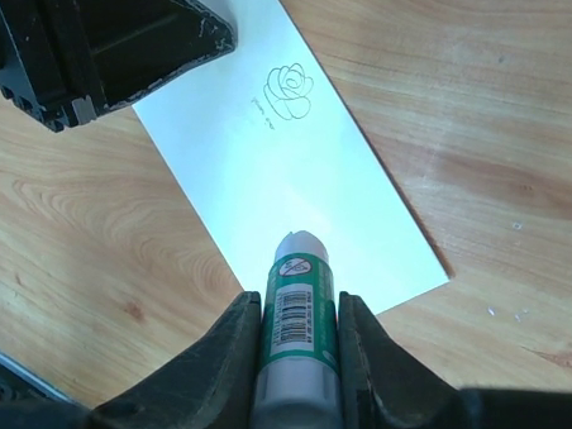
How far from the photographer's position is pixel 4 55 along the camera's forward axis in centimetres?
18.4

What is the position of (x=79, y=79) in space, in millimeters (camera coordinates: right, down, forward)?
(-73, -48, 195)

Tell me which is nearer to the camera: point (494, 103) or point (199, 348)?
point (199, 348)

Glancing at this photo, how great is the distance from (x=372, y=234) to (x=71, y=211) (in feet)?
0.724

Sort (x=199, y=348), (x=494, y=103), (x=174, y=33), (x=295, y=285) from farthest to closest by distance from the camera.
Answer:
(x=174, y=33)
(x=494, y=103)
(x=295, y=285)
(x=199, y=348)

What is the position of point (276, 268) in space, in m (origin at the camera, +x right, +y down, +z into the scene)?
(-0.003, 0.016, 0.154)

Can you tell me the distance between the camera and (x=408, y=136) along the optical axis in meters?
0.232

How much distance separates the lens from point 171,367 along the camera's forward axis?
0.092m

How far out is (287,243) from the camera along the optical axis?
0.546ft

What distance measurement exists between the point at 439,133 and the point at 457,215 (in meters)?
0.035

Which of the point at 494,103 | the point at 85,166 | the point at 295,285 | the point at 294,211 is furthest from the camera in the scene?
the point at 85,166

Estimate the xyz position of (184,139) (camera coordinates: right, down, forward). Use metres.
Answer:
(-0.055, -0.040, 0.300)

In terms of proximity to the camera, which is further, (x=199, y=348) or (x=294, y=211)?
(x=294, y=211)

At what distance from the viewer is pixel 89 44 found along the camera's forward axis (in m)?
0.205

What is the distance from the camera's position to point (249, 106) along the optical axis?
27.1 centimetres

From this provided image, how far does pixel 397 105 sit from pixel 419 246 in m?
0.062

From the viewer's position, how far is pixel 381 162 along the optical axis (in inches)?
9.49

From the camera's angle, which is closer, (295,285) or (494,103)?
(295,285)

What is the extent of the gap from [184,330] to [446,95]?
215mm

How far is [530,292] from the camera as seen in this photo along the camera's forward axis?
0.220 meters

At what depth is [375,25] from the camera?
8.94 inches

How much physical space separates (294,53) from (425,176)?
0.082m

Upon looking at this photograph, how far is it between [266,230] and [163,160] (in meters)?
0.076
